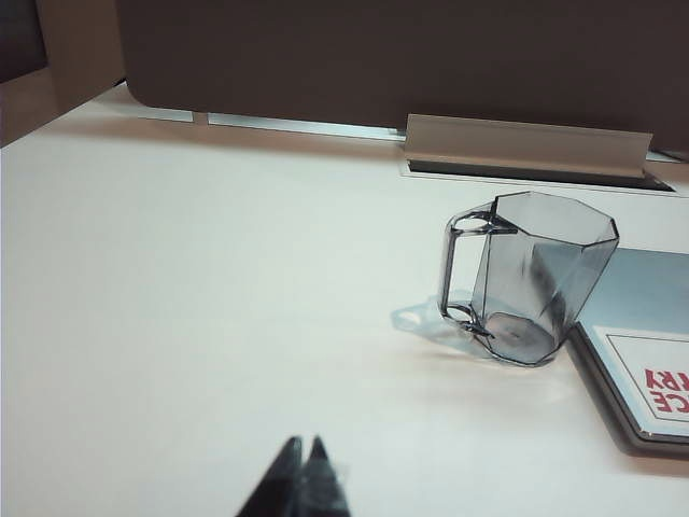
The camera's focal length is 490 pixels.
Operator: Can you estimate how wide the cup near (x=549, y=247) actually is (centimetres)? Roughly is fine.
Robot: 10cm
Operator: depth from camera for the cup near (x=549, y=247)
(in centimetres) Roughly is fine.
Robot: 29cm
